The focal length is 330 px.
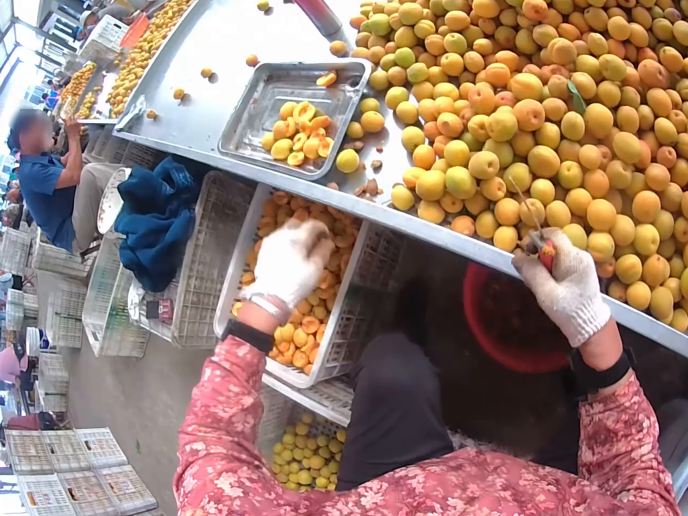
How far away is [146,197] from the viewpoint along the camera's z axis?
0.79 metres

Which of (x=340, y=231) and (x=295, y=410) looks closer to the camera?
(x=340, y=231)

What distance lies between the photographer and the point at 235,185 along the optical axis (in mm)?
935

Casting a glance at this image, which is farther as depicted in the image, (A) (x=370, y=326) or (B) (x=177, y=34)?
(B) (x=177, y=34)

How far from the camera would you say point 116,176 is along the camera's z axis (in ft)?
3.85

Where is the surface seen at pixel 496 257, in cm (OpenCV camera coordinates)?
(19.6, -0.1, 39.2)

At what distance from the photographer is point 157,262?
0.74m

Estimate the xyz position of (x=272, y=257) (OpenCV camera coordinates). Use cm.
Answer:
(-8.8, 0.0, 40.2)

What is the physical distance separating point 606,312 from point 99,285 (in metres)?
1.87

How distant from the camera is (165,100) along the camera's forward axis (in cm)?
101.1

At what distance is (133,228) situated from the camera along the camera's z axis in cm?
76.6

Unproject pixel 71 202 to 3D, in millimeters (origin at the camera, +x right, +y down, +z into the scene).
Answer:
(-1349, -278, 1195)

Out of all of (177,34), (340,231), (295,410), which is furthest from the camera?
(177,34)

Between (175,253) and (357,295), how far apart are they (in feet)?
1.58

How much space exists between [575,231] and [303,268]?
0.35 m

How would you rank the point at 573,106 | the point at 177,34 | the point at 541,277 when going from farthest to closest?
1. the point at 177,34
2. the point at 573,106
3. the point at 541,277

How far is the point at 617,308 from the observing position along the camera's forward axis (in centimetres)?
29.9

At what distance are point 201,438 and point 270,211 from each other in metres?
0.66

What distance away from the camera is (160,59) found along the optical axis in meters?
1.16

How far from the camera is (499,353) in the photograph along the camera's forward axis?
53.6 cm

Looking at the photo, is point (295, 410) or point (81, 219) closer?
point (295, 410)

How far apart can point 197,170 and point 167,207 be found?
131mm

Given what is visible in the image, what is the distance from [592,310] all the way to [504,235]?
0.552 ft
